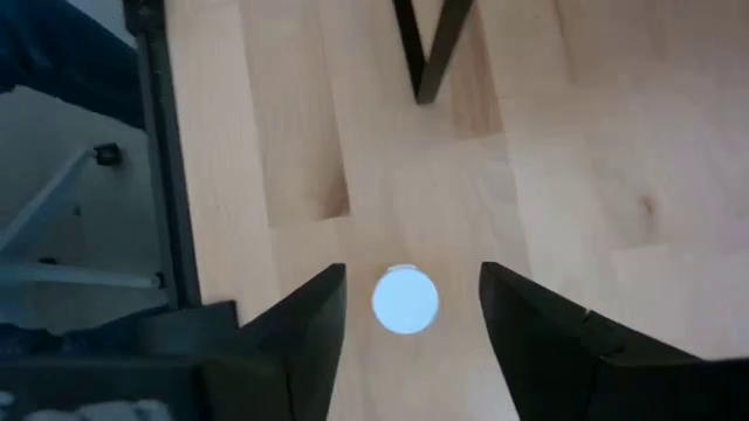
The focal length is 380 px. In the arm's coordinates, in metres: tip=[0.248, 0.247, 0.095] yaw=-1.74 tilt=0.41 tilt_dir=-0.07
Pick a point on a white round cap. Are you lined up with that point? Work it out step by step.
White round cap: pixel (404, 297)
Spot straight below the gripper: (408, 265)
Gap right in the image: about -0.001 m
Gap up in the image: about -0.011 m
Image right, in the arm's axes = (cos(yaw), sin(yaw)) = (cos(-1.74), sin(-1.74)) = (-0.168, -0.986)
Image up, in the arm's axes = (-sin(yaw), cos(yaw)) = (0.986, -0.168)
Move = gap right * image right + gap up * image up = -0.001 * (-0.168, -0.986) + (-0.011) * (0.986, -0.168) = (-0.011, 0.003) m
New position = tip + move = (0.248, 0.247) + (-0.011, 0.003) = (0.237, 0.250) m
Length of the move = sqrt((-0.011)^2 + 0.003^2) = 0.011 m
Lined up (within 0.02 m)? 0.011 < 0.02, so yes
